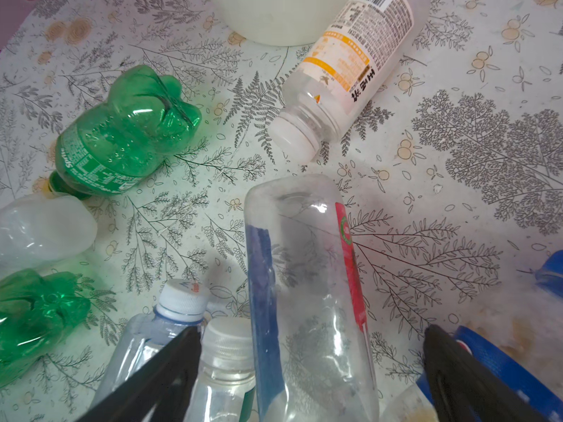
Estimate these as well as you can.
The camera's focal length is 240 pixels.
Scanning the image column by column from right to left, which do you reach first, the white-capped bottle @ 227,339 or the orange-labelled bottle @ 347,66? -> the orange-labelled bottle
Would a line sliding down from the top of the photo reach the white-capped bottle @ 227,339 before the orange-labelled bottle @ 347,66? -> no
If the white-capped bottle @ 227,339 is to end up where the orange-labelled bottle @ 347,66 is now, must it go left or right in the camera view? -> right
